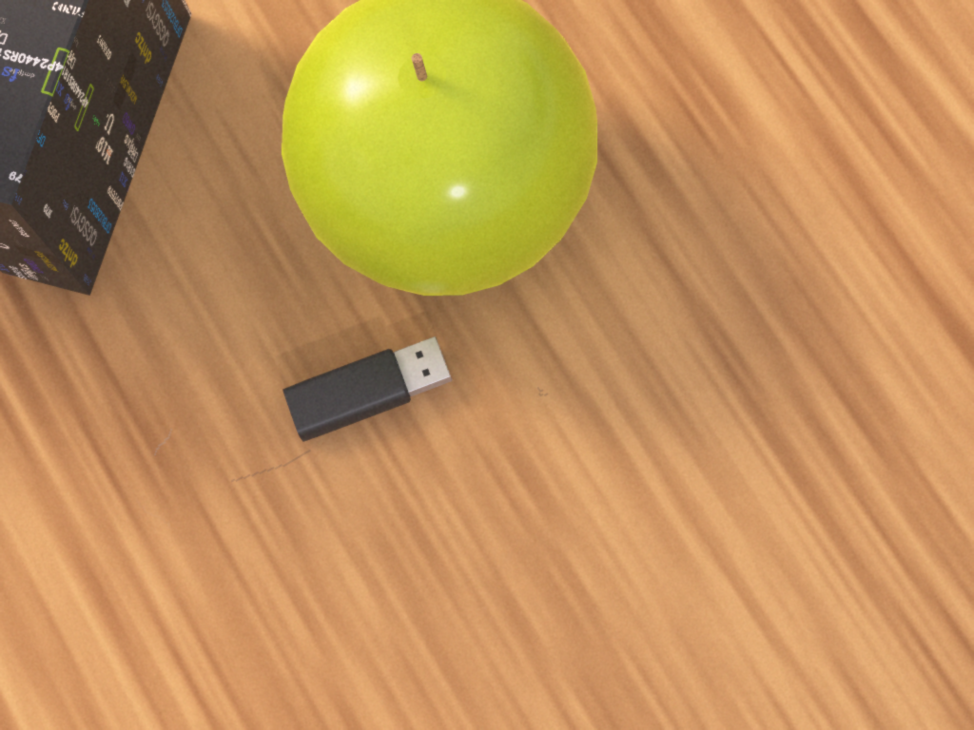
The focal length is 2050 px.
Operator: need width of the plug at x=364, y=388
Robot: 1.5 centimeters
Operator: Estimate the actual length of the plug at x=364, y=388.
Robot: 4.3 centimeters
